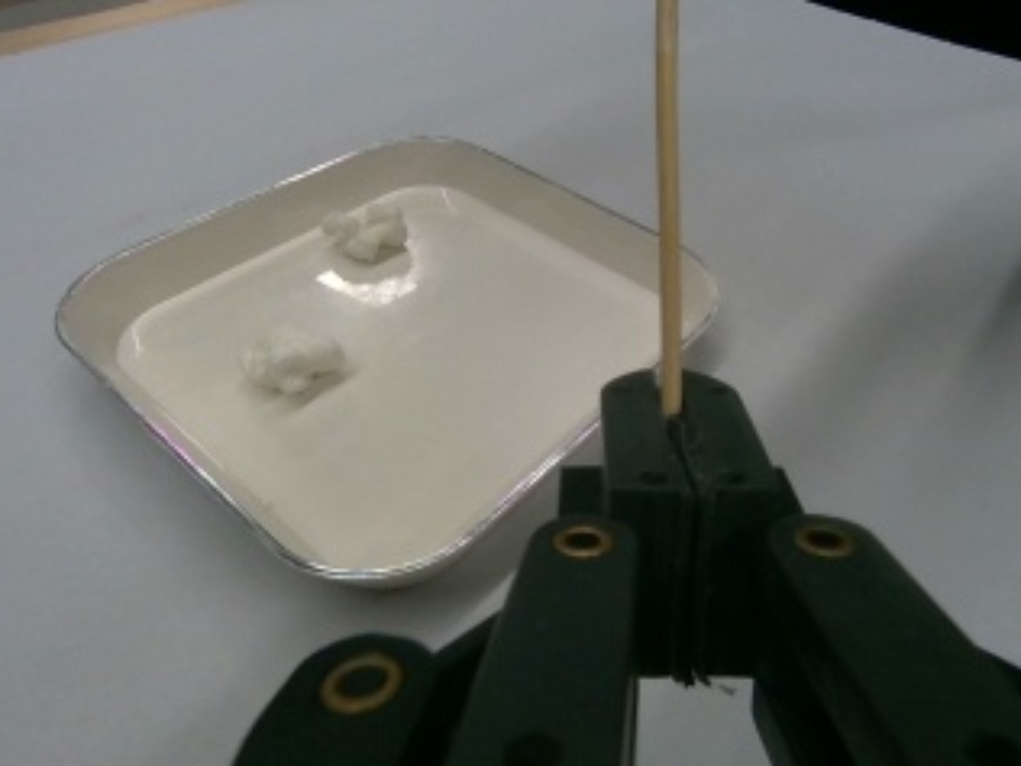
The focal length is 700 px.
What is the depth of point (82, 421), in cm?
19.0
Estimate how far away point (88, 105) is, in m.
0.313
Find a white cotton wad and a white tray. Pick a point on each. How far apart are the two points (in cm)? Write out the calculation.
White cotton wad: at (289, 357), depth ≈ 18.9 cm
White tray: at (369, 470), depth ≈ 18.3 cm
Offset in the image plane ≈ 3.8 cm
Depth offset = 18.9 − 18.3 = 0.6 cm
Straight-line distance = √(offset in the image plane² + depth offset²) = √(3.8² + 0.6²) = 3.8 cm
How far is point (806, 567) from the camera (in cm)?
6.7
